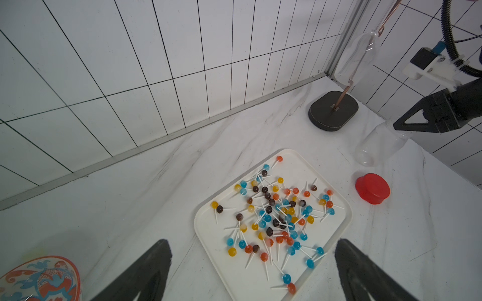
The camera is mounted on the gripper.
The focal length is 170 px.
Q: Which direction of camera yaw, left or right, would bring the red cap at (372, 187) closer to the middle of the image?
1) right
2) left
A: 1)
Q: If the patterned bowl at (56, 278) swapped spots with whatever lies at the centre of the frame, would the centre item head left or right?
1) left
2) right
A: 1)
